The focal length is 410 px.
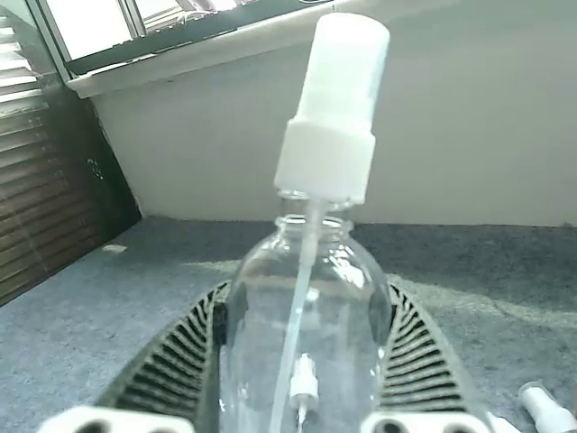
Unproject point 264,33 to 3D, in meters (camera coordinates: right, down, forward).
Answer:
(-0.041, -0.222, 0.494)

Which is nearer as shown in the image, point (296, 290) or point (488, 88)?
point (296, 290)

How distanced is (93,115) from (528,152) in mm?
658

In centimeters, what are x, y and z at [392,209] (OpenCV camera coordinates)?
(12.2, -1.0, 52.8)

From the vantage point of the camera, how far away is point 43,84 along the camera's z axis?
2.060 ft

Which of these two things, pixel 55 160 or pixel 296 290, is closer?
pixel 296 290

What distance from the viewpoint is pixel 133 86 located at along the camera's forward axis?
641 mm

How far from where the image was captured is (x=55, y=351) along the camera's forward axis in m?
0.392

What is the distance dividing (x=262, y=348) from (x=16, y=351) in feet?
1.390

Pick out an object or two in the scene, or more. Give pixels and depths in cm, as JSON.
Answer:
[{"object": "bottle", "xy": [306, 333], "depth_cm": 10.0}]

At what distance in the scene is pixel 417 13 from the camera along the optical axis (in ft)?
1.334

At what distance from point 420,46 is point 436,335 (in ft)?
1.288

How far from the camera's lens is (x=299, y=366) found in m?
0.101

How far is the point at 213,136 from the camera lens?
2.051 ft

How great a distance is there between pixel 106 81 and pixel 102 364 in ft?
1.540

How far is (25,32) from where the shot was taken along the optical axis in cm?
60.5

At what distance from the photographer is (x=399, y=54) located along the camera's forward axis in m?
0.433

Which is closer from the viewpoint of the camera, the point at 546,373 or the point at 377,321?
the point at 377,321
